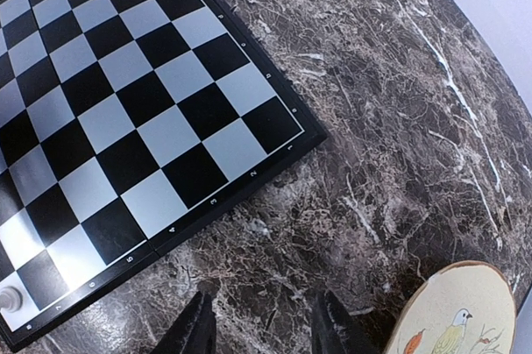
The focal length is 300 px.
Q: how far do the fingers have to go forward to get to the bird drawing
A: 4.2 centimetres
Q: What advance is still needed to bring the fingertips level with the board seen at x=143, y=114?
A: 11.8 centimetres
Q: The bird drawing, left of the hand or right of it?
A: right
